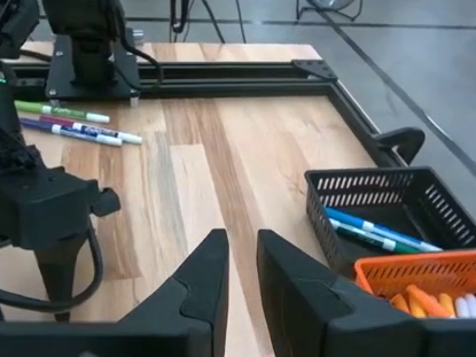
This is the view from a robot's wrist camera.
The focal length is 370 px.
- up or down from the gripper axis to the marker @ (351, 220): Down
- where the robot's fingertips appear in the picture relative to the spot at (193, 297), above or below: Above
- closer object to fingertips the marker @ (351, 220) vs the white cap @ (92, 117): The marker
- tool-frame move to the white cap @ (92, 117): 16.2 cm left, 4.3 cm down, 39.2 cm forward
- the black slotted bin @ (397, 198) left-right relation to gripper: Right
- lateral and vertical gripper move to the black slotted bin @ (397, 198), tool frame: 21.2 cm right, 11.9 cm down
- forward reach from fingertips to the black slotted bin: 30.2 cm
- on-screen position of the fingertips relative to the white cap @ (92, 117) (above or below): Below
